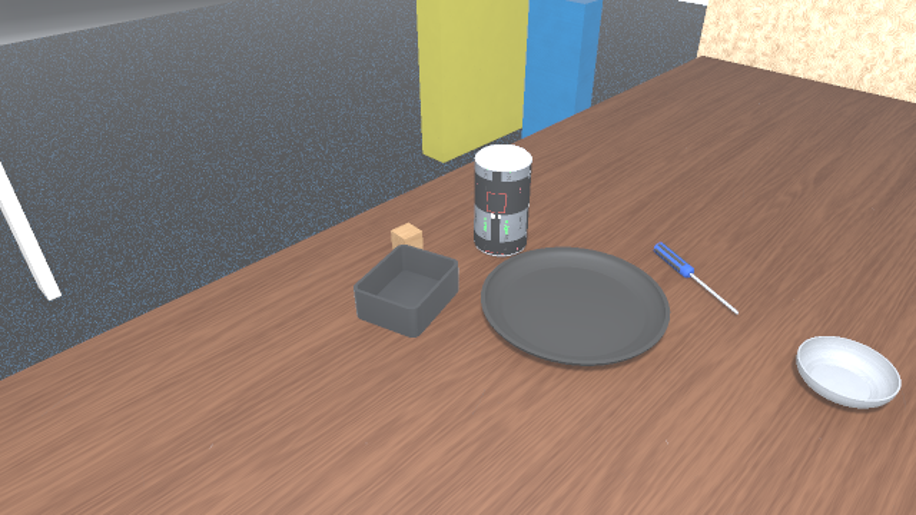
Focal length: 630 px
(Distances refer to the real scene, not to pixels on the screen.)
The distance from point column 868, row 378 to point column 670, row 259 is 230 mm.
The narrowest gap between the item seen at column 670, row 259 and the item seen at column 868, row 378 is 74 mm.
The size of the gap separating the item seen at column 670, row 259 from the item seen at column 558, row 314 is 47 mm.
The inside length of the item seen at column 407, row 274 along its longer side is 91 mm.
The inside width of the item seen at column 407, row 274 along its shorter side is 72 mm.
